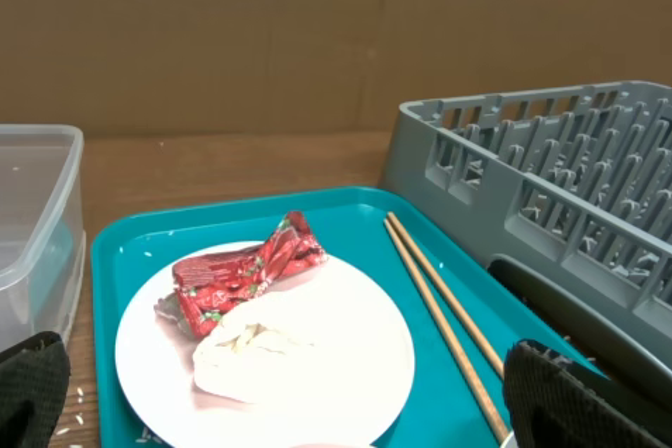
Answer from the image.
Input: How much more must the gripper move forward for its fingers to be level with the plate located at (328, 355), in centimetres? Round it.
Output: About 15 centimetres.
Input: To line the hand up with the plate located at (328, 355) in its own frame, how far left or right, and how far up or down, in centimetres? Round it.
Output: Right by 3 centimetres and down by 15 centimetres.
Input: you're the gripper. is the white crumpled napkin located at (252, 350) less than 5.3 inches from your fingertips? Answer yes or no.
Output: No.
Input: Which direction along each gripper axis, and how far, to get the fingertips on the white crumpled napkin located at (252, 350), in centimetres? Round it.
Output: Left by 2 centimetres, down by 13 centimetres and forward by 13 centimetres.
